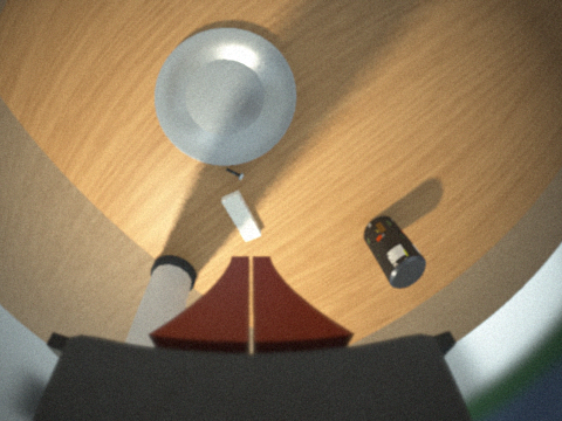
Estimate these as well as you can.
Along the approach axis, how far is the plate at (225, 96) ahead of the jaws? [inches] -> 10.4
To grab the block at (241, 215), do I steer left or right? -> left
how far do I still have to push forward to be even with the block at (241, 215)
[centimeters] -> 25.4
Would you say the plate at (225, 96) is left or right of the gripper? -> left
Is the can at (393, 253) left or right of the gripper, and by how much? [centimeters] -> 20.8 right
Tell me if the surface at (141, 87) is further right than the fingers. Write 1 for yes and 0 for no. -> 0
